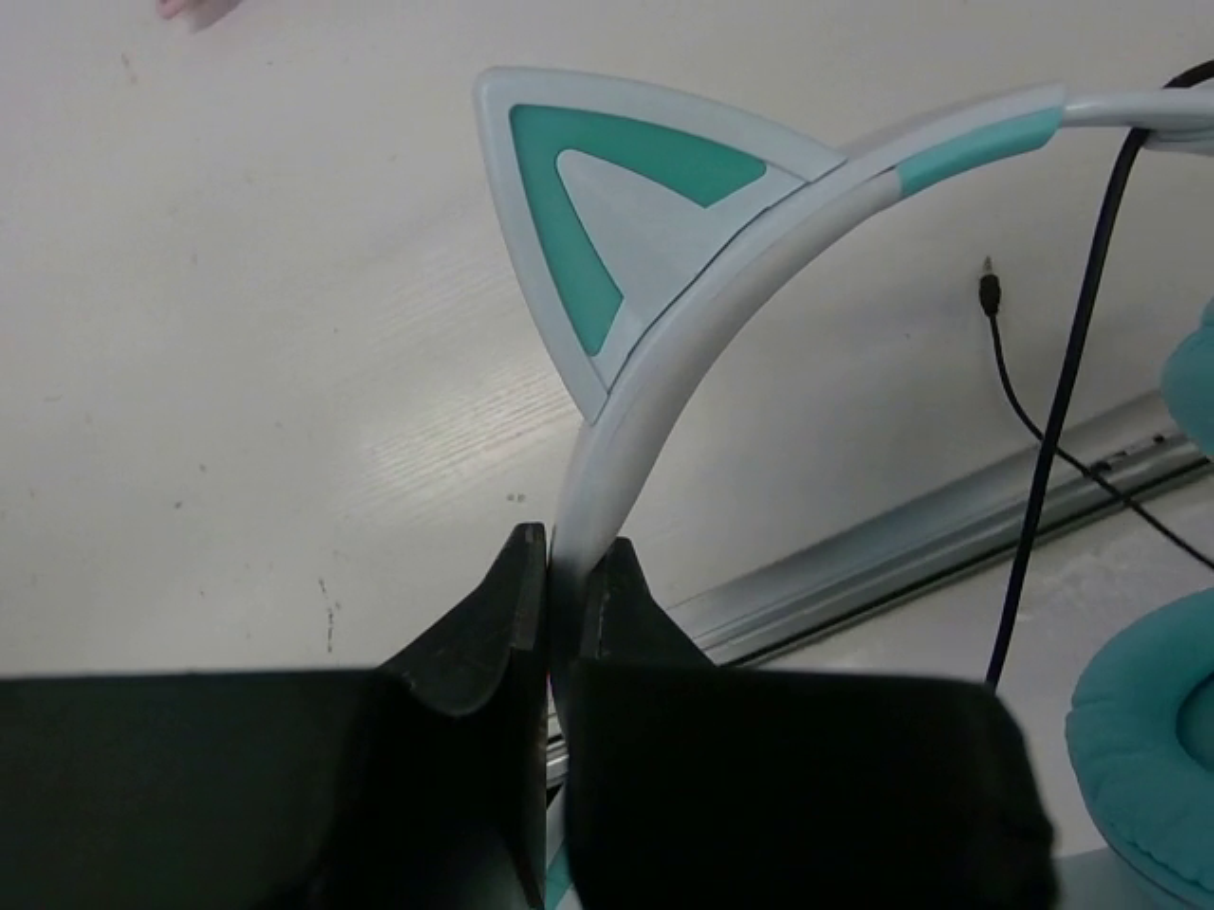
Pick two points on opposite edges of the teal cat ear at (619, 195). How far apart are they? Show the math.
Real size ≈ 4.0 cm
Edge pixels: (490, 71), (699, 272)
Apparent size = √((699 − 490)² + (272 − 71)²) = 290 px
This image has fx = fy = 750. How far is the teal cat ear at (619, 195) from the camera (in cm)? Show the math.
Distance = focal length × real size ÷ apparent size = 750 × 4.0 ÷ 290 = 10.3 cm
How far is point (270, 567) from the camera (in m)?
0.396
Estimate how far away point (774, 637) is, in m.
0.366
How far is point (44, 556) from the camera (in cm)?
41.3
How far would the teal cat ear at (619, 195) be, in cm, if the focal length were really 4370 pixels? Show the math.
Distance = focal length × real size ÷ apparent size = 4370 × 4.0 ÷ 290 = 60.3 cm
